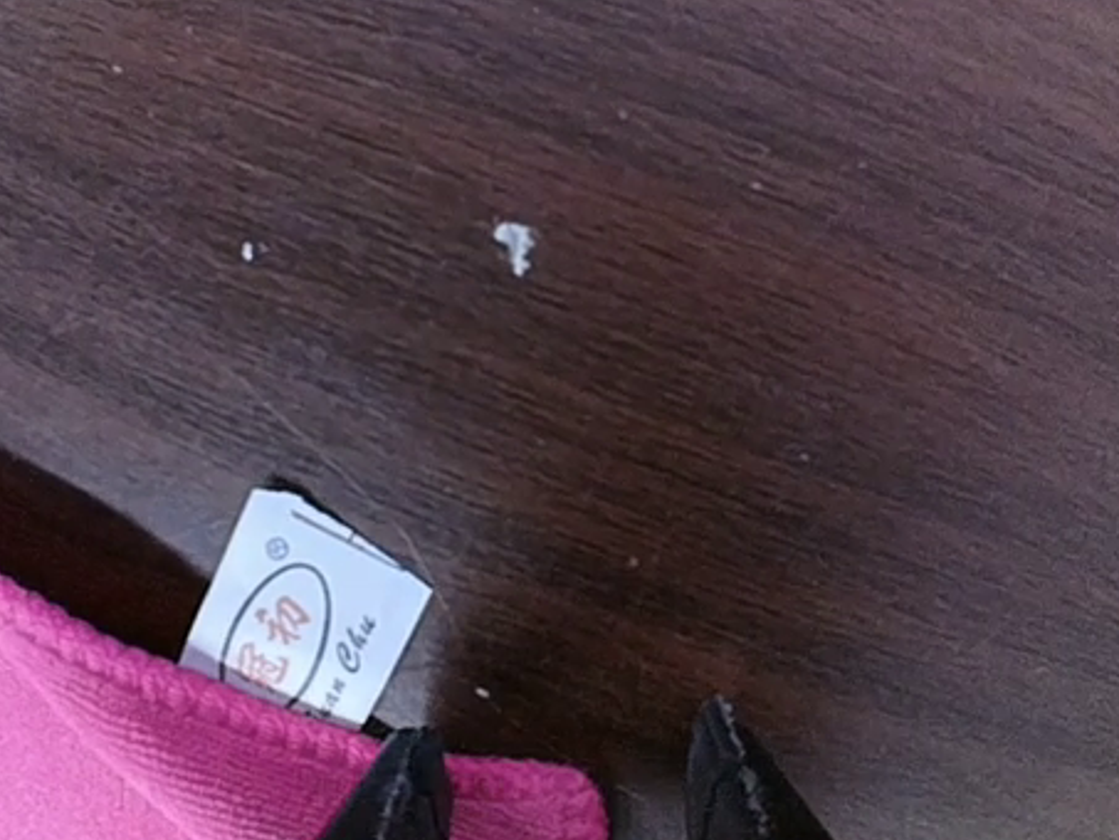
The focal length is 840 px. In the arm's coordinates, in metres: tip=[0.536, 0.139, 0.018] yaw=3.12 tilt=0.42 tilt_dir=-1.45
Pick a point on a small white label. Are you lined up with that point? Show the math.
Small white label: pixel (310, 613)
Where the gripper would land: (570, 758)
Error right in the image ≈ -0.031 m
Error up in the image ≈ 0.018 m
Image right, in the arm's axes = (cos(yaw), sin(yaw)) = (cos(3.12), sin(3.12)) = (-1.000, 0.022)
Image up, in the arm's axes = (-sin(yaw), cos(yaw)) = (-0.022, -1.000)
Move = error right * image right + error up * image up = -0.031 * (-1.000, 0.022) + 0.018 * (-0.022, -1.000) = (0.031, -0.019) m
Goal = tip + move = (0.536, 0.139) + (0.031, -0.019) = (0.567, 0.120) m
Distance to move = sqrt(0.031^2 + (-0.019)^2) = 0.036 m
Lined up (within 0.02 m)? 0.036 >= 0.02, so no
